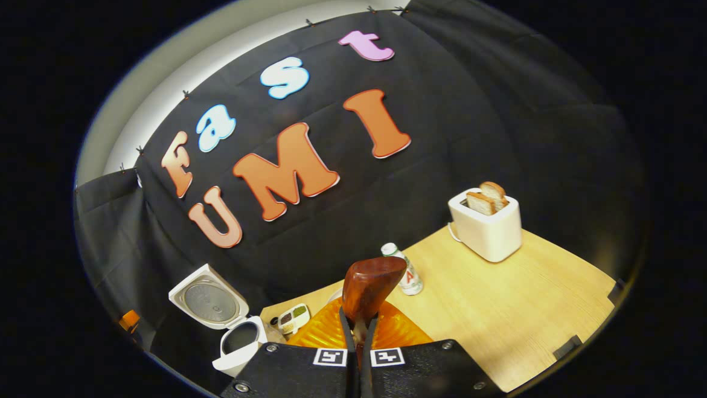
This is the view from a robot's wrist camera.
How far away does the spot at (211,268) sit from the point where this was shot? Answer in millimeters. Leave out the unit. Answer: 432
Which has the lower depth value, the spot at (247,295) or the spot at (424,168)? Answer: spot at (424,168)
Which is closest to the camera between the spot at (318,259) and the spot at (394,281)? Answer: spot at (394,281)
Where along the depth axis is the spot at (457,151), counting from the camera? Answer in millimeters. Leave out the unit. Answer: 711
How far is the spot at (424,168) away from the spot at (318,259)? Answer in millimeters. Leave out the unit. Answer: 632
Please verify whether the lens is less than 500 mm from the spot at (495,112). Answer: nope
